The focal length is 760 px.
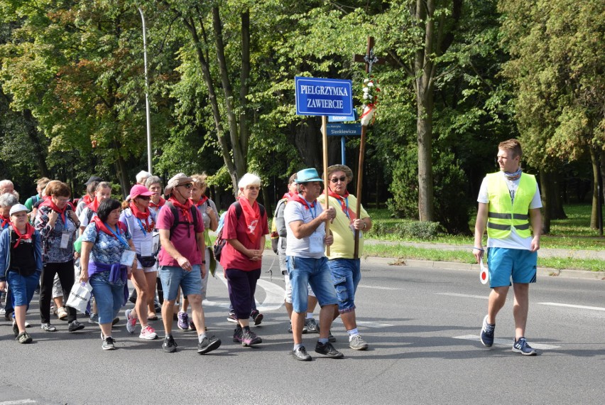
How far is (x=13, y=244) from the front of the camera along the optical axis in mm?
8734

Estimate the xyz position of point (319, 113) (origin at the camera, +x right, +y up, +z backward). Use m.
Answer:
(0.18, 0.98, -8.32)

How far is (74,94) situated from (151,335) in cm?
3112

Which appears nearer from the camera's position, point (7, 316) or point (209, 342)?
point (209, 342)

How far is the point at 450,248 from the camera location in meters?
18.6

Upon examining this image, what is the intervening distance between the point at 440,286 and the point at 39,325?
634cm

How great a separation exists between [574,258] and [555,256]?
21.6 inches

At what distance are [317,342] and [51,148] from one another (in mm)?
34058

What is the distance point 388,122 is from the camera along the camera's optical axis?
26641 millimetres

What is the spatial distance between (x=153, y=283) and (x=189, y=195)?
5.62 feet

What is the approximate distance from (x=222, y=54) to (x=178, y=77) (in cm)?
1330

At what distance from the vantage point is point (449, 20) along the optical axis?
82.0ft

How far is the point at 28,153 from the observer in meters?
46.9

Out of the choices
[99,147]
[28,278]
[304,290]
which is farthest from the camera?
[99,147]

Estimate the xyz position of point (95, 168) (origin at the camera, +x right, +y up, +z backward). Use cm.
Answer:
(-1305, 217, -4766)

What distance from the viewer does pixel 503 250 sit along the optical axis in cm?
685

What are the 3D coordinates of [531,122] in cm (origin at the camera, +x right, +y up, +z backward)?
(663, 231, -2188)

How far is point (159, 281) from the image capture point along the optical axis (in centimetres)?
990

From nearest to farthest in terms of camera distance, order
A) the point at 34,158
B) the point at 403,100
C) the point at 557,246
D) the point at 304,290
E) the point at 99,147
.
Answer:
1. the point at 304,290
2. the point at 557,246
3. the point at 403,100
4. the point at 99,147
5. the point at 34,158

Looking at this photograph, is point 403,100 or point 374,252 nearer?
point 374,252

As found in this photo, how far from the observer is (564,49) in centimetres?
2005

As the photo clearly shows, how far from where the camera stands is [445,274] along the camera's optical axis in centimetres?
1460

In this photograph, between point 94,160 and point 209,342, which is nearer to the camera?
point 209,342
